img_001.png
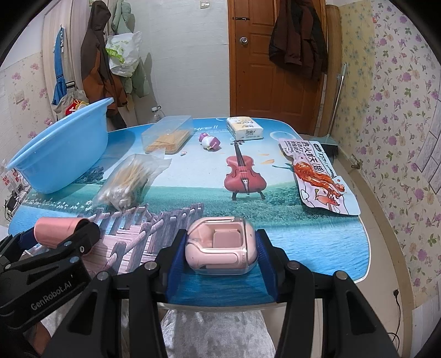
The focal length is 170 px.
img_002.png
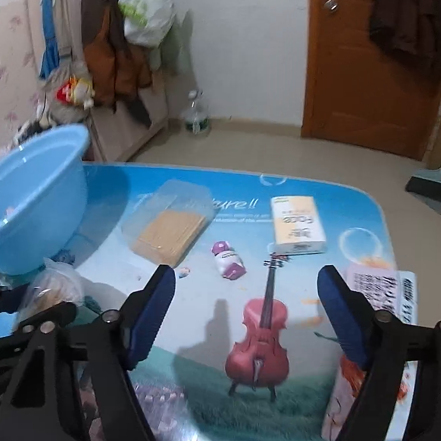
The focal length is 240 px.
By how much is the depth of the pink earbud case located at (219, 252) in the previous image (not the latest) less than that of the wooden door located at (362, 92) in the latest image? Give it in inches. 43.6 inches
